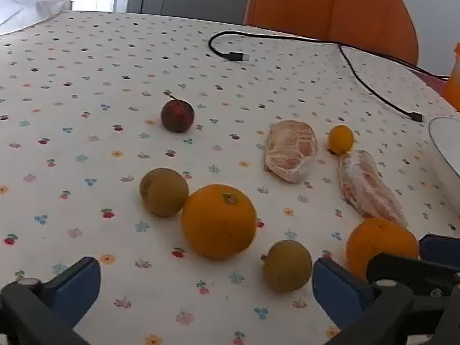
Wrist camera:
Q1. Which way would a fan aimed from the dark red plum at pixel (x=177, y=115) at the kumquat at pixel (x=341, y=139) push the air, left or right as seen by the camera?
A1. right

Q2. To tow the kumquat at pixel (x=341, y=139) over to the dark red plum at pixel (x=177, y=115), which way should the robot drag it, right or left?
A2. left

